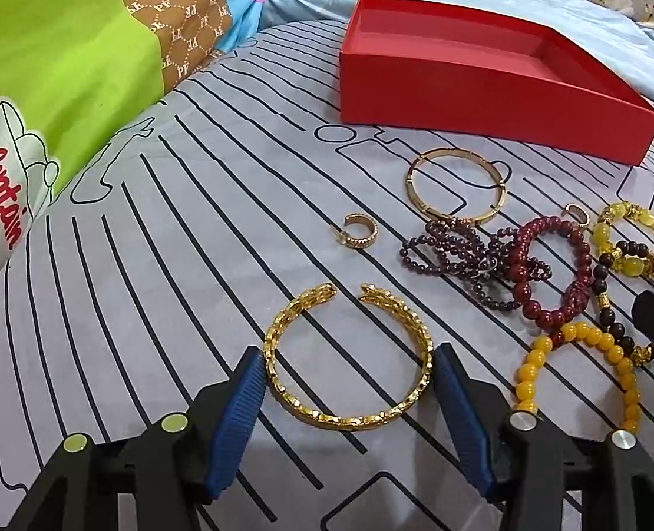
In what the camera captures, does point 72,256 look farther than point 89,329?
Yes

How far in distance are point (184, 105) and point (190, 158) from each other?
78mm

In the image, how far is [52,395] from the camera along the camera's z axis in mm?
112

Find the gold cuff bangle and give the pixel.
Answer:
(349, 355)

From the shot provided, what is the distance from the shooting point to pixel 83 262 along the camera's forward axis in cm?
15.5

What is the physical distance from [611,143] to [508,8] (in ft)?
1.31

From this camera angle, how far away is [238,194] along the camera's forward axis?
18.0 centimetres

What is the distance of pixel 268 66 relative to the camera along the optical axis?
11.38 inches

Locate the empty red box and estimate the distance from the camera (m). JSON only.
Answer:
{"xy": [487, 110], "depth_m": 0.196}

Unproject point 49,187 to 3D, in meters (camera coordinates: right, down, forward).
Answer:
(-0.201, -0.054, 0.201)

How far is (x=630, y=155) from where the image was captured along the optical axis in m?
0.19

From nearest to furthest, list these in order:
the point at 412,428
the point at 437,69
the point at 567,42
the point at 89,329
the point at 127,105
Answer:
the point at 412,428
the point at 89,329
the point at 437,69
the point at 127,105
the point at 567,42

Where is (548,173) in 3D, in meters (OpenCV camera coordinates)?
(0.138, -0.057, 0.190)

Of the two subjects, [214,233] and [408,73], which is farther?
[408,73]

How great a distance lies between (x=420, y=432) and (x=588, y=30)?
0.72 m

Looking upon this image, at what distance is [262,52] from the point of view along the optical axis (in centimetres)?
32.2

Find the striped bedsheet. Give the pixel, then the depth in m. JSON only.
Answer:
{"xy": [170, 287], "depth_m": 0.146}

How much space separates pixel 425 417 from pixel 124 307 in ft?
0.42

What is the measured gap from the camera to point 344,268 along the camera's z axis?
5.97 inches

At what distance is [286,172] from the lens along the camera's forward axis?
19.0 cm
